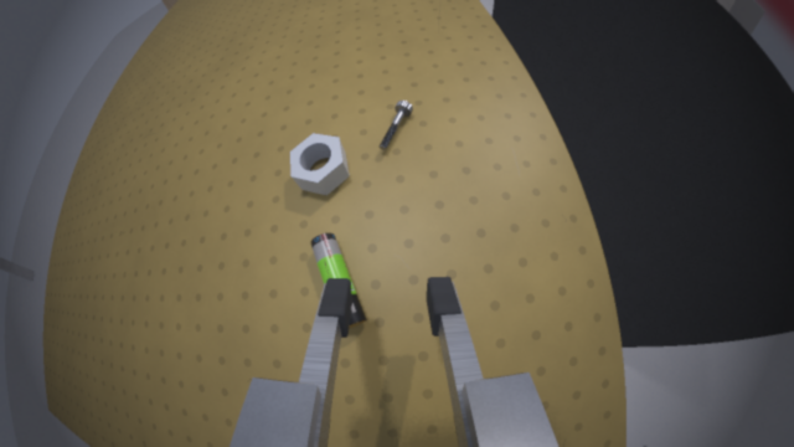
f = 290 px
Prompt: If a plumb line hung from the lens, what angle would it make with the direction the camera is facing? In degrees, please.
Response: 21 deg

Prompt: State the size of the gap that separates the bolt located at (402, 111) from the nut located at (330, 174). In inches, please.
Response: 0.9 inches

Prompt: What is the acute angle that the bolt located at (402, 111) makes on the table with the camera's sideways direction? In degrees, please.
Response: 67 deg

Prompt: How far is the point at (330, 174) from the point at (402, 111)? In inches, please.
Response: 2.6 inches

